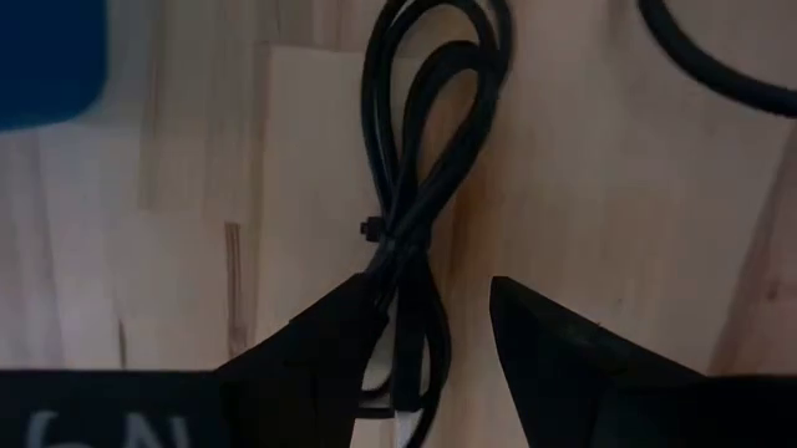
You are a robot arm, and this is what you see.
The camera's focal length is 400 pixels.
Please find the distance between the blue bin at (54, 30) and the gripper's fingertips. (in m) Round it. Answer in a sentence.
The separation between the fingertips and the blue bin at (54, 30) measures 0.12 metres.
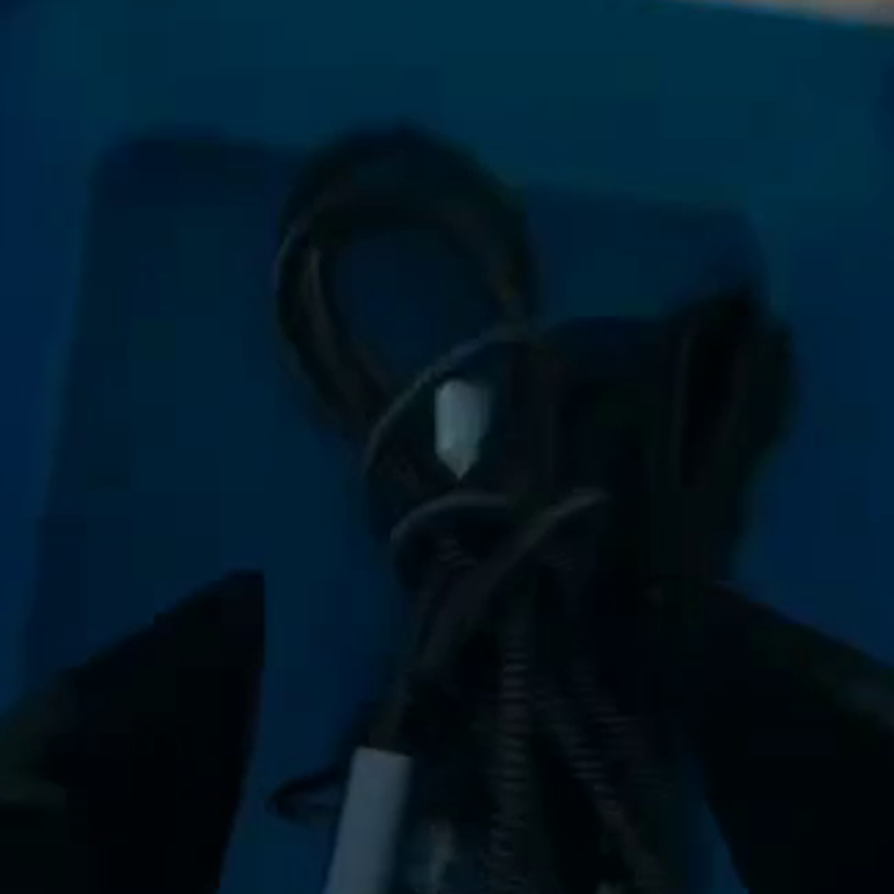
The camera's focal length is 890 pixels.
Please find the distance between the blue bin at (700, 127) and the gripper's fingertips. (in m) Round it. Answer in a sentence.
The separation between the fingertips and the blue bin at (700, 127) measures 0.13 metres.
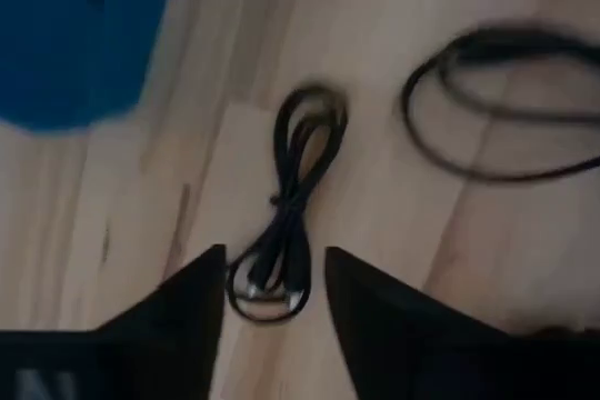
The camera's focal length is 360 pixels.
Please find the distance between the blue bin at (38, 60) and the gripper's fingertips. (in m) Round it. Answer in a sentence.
The separation between the fingertips and the blue bin at (38, 60) measures 0.19 metres.
